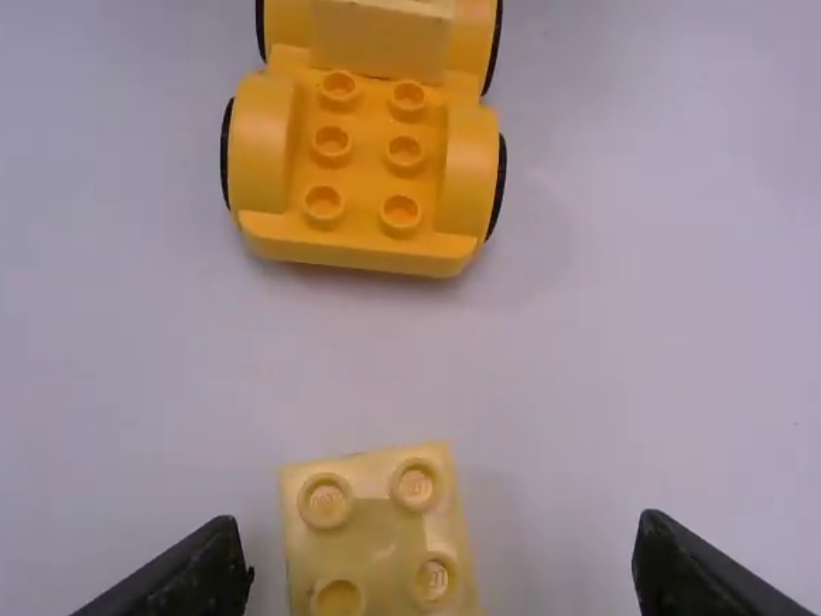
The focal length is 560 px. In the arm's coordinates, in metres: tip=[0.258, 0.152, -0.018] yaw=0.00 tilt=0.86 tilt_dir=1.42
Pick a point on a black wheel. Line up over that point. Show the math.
Black wheel: pixel (502, 163)
Where the gripper would land: (437, 547)
Offset right in the image ≈ 0.013 m
Offset up in the image ≈ 0.081 m
Image right, in the arm's axes = (cos(yaw), sin(yaw)) = (cos(0.00), sin(0.00)) = (1.000, 0.000)
Image up, in the arm's axes = (-sin(yaw), cos(yaw)) = (0.000, 1.000)
Move = offset right × image right + offset up × image up = 0.013 × (1.000, 0.000) + 0.081 × (0.000, 1.000) = (0.013, 0.081) m
Target = tip + move = (0.258, 0.152) + (0.013, 0.081) = (0.271, 0.233) m
Length of the move = √(0.013² + 0.081²) = 0.082 m
Lined up to begin with (within 0.02 m)? 0.082 ≥ 0.02, so no
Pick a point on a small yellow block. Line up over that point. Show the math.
Small yellow block: pixel (396, 38)
Where the gripper would land: (437, 547)
Offset right in the image ≈ -0.012 m
Offset up in the image ≈ 0.106 m
Image right, in the arm's axes = (cos(yaw), sin(yaw)) = (cos(0.00), sin(0.00)) = (1.000, 0.000)
Image up, in the arm's axes = (-sin(yaw), cos(yaw)) = (0.000, 1.000)
Move = offset right × image right + offset up × image up = -0.012 × (1.000, 0.000) + 0.106 × (0.000, 1.000) = (-0.012, 0.106) m
Target = tip + move = (0.258, 0.152) + (-0.012, 0.106) = (0.246, 0.258) m
Length of the move = √((-0.012)² + 0.106²) = 0.107 m
Lined up to begin with (within 0.02 m)? 0.107 ≥ 0.02, so no
